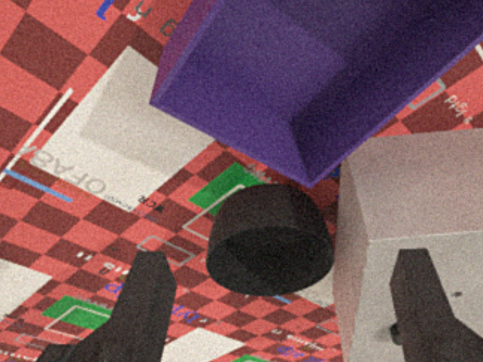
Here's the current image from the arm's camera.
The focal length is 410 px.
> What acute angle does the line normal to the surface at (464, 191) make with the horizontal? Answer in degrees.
0
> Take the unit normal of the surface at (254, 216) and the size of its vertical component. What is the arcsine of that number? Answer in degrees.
3
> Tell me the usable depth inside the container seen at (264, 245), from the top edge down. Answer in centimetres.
4
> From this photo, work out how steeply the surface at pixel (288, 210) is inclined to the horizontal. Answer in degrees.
85
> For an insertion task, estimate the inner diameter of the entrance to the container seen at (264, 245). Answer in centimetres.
9
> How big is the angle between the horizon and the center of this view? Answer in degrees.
44
